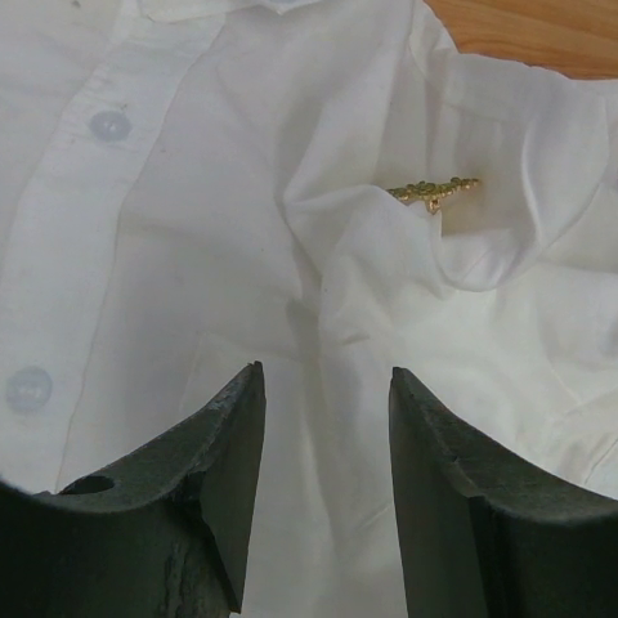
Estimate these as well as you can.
Should the jaws be shifted right to match up with the garment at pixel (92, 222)? True or false? false
lateral offset of the gold brooch from the gripper fingers? right 0.035 meters
How far forward is the garment, measured from the fingertips along where the gripper points? 0.050 meters
